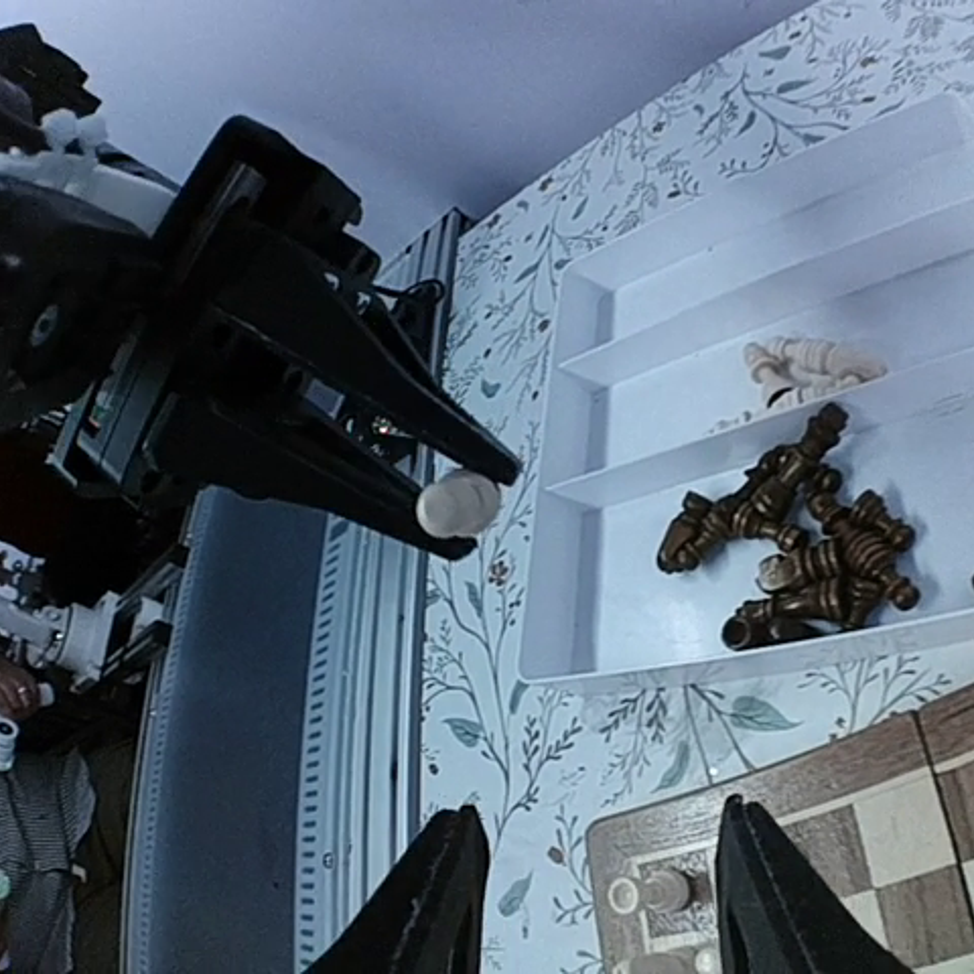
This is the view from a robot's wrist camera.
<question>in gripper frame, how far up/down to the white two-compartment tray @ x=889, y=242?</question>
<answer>up: 6.5 cm</answer>
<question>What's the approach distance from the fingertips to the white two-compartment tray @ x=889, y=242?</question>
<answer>24.7 cm</answer>
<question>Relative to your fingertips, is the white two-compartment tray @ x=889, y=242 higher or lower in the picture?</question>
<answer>higher</answer>
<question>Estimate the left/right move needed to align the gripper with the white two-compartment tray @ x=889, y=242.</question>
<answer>right: 14.1 cm</answer>
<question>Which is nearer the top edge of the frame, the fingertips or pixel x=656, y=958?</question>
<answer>the fingertips</answer>
